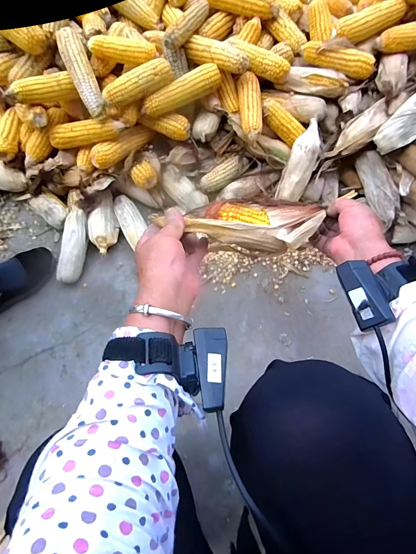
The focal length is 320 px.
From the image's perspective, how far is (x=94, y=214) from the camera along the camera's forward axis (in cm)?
77.8

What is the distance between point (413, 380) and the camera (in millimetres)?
286

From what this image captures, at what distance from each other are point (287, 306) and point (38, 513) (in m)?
0.643

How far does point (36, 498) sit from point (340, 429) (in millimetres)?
216

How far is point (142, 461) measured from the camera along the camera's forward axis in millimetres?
222

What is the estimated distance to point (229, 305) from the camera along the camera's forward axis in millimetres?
760

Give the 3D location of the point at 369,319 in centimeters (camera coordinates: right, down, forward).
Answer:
(15.9, 4.2, 31.8)

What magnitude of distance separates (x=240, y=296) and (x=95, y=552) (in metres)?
0.617

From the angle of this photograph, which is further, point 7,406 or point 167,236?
point 7,406

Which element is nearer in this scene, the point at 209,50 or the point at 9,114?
the point at 209,50

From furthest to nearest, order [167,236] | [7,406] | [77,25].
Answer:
[77,25] → [7,406] → [167,236]

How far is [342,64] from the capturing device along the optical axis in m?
0.701

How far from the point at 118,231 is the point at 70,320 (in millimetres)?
237

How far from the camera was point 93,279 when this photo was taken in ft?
2.545

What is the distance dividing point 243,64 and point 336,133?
10.63 inches

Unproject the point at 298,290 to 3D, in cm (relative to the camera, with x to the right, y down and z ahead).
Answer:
(21.7, 3.1, 78.0)

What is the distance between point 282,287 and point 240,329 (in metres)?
0.149

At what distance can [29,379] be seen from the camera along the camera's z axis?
68.7 centimetres

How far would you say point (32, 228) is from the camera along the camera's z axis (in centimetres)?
82.9

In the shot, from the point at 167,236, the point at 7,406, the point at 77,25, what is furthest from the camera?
the point at 77,25

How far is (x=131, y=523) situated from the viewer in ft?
0.656

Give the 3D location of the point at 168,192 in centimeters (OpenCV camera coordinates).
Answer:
(-9.7, -20.7, 79.9)

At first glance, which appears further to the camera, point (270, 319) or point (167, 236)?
point (270, 319)
